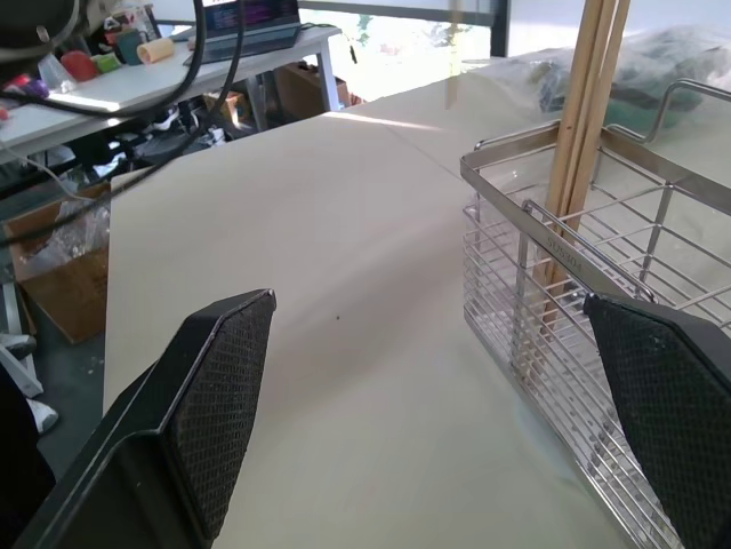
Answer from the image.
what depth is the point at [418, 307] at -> Approx. 0.361 m
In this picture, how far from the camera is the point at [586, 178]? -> Approx. 0.243 m
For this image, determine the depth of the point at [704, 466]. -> Approx. 0.064 m
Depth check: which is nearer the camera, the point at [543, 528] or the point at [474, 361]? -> The point at [543, 528]
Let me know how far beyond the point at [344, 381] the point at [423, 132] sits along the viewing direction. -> Approx. 0.310 m
